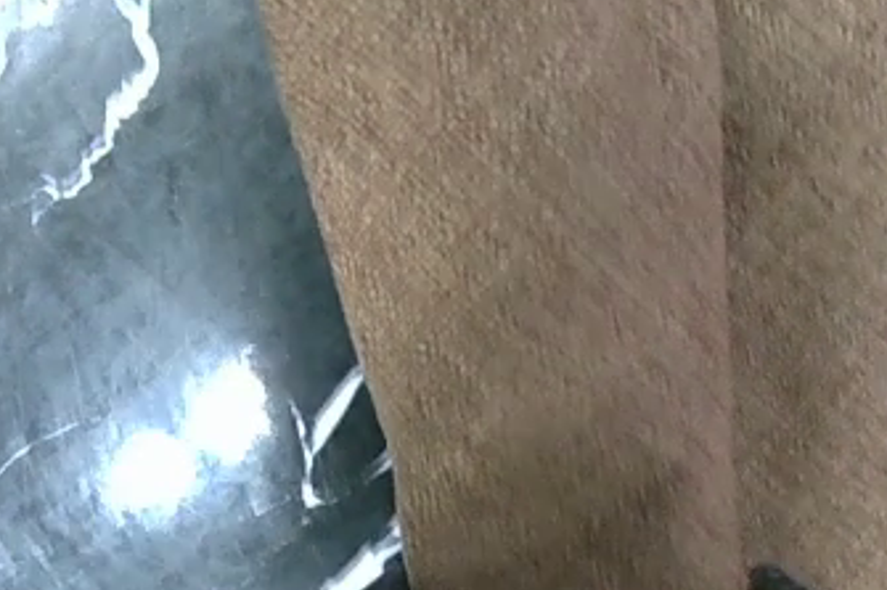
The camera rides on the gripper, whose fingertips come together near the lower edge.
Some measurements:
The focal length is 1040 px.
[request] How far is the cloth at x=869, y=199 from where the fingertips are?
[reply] Estimated at 6.7 centimetres.
